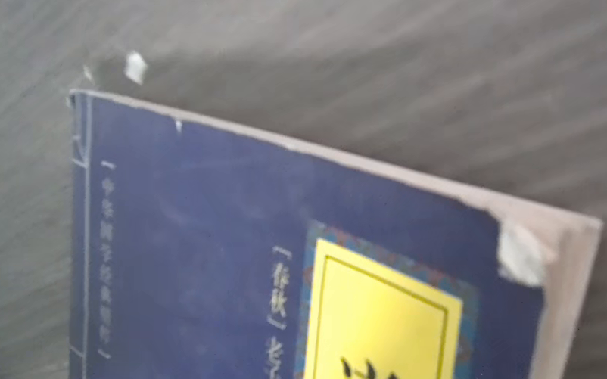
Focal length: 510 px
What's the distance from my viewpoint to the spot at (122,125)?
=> 137 mm
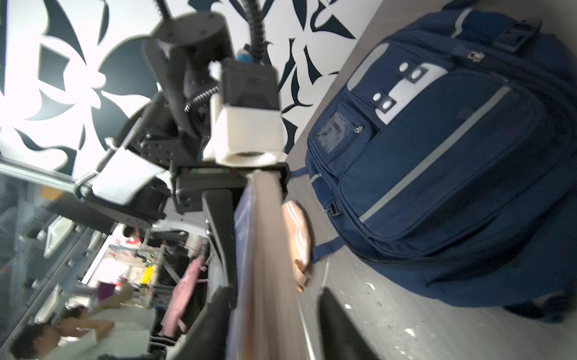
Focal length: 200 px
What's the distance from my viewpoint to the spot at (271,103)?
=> 105 mm
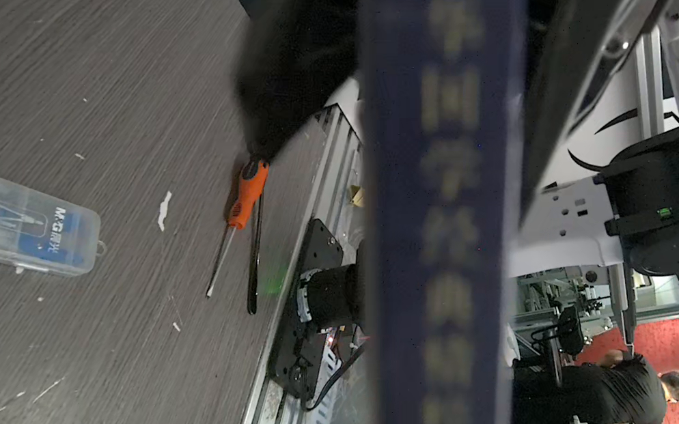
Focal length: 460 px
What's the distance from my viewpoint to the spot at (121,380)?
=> 345 mm
